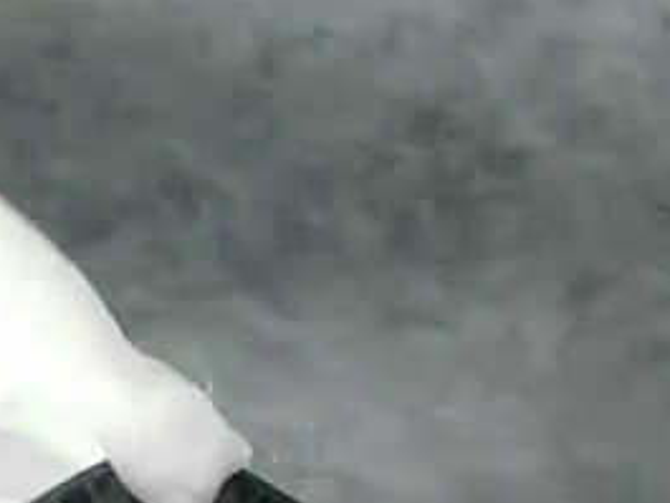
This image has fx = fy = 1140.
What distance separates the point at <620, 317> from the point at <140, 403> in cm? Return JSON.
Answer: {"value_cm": 10.4}
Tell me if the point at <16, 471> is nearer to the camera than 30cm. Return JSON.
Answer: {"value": true}
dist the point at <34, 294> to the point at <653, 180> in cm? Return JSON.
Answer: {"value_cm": 11.4}
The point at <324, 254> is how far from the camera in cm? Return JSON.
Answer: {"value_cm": 20.2}
